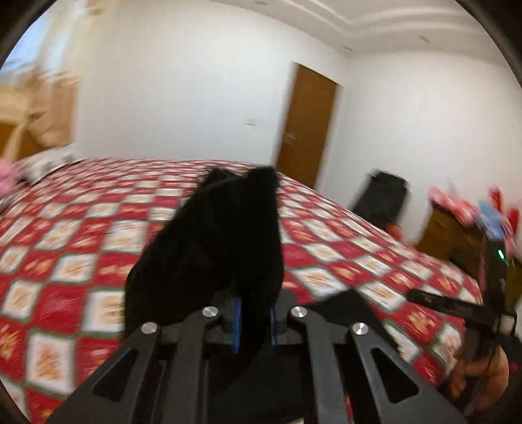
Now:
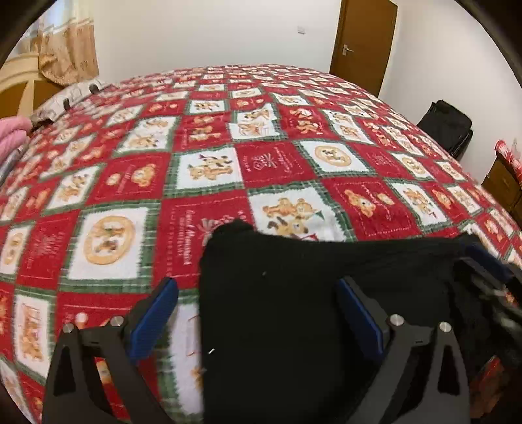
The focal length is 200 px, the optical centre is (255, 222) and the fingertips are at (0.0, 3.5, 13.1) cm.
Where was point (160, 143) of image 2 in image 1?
[138, 248]
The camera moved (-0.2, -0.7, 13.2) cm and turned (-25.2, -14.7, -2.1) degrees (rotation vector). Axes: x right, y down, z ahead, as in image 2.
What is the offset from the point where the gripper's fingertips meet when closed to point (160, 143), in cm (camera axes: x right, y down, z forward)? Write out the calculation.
Match in image 1: (138, 248)
Lens distortion: too large to triangulate
Depth by eye ≈ 24.9 cm
Right of the camera ≈ -13.8 cm
Down from the camera ≈ -11.3 cm
Offset = (right, down, depth) - fingertips = (-13.8, -11.3, 24.9) - (0.0, 3.5, 13.1) = (-13.8, -14.8, 11.8) cm
Would closing now pinch that exact spot? no
